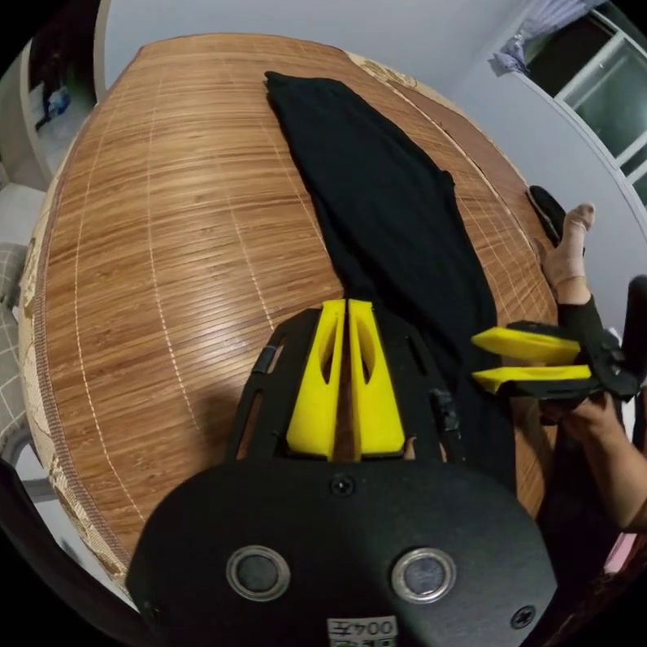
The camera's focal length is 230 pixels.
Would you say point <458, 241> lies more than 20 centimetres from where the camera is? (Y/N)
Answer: Y
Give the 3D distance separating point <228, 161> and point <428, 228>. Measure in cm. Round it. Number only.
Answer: 28
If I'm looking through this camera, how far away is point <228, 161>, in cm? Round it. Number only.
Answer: 22
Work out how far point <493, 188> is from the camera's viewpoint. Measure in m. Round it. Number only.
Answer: 0.51
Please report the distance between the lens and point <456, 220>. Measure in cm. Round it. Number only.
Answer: 32
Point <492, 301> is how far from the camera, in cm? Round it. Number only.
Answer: 29
